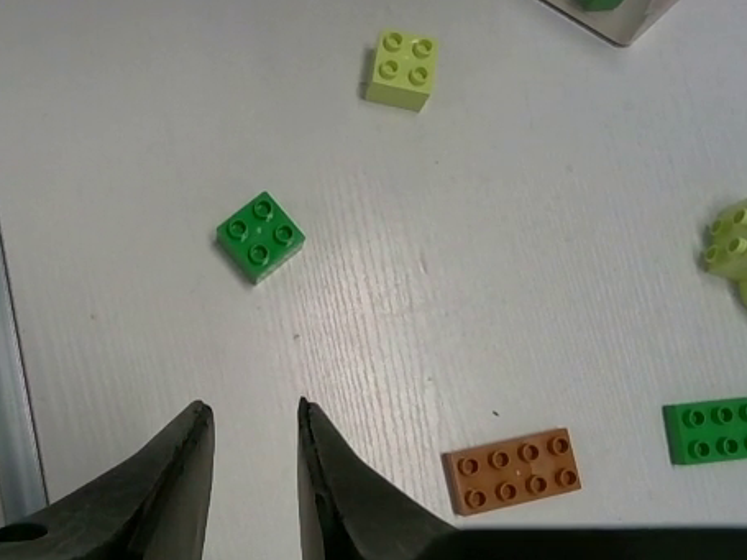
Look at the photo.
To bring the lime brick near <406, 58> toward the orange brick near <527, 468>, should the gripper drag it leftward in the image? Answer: No
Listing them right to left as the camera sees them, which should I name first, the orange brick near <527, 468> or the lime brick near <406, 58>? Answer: The orange brick
